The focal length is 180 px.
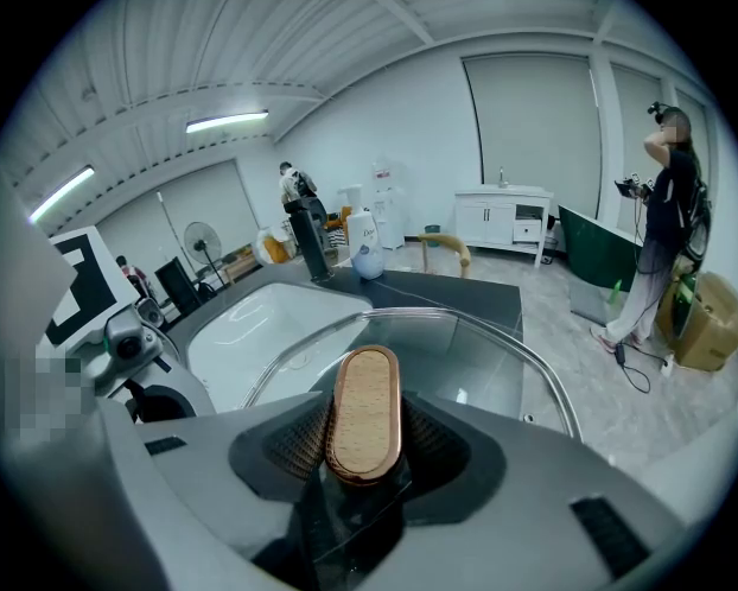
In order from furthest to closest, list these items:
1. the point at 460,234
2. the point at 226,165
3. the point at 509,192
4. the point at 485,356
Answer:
the point at 226,165 → the point at 460,234 → the point at 509,192 → the point at 485,356

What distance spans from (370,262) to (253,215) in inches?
182.20

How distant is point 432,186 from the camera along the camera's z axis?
7.371ft

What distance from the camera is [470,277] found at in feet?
5.501

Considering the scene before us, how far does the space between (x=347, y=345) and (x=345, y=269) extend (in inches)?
9.50

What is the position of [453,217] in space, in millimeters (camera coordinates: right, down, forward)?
(1207, -1121, 2316)

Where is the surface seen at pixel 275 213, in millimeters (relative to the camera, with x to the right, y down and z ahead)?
(-2253, -2024, 3869)

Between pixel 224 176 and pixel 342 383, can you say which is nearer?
pixel 342 383

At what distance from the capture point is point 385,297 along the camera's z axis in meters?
0.292

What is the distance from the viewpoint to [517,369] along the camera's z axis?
139 millimetres

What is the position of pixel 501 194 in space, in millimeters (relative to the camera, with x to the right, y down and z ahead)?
(1331, -1042, 1438)

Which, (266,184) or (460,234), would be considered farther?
(266,184)

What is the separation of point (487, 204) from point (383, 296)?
6.642ft

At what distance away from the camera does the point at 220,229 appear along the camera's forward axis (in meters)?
3.094

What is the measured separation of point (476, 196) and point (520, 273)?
93.2 centimetres

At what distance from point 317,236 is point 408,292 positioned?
235 mm

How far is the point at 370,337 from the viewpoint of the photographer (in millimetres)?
221

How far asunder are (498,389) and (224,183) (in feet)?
16.227

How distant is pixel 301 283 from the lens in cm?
43.0

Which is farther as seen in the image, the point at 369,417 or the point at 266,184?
the point at 266,184

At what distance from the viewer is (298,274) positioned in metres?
0.487

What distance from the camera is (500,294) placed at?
22.9 centimetres

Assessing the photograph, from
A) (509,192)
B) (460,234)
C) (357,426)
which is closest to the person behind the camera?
(357,426)
